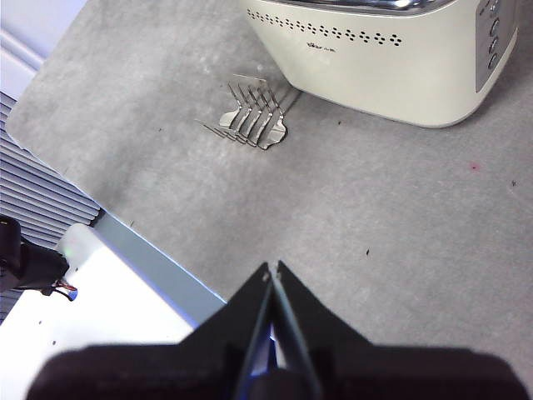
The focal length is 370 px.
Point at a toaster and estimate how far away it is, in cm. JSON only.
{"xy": [384, 58], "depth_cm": 31.9}
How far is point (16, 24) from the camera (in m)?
1.25
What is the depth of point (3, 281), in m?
0.47
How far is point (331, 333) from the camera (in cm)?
8.4
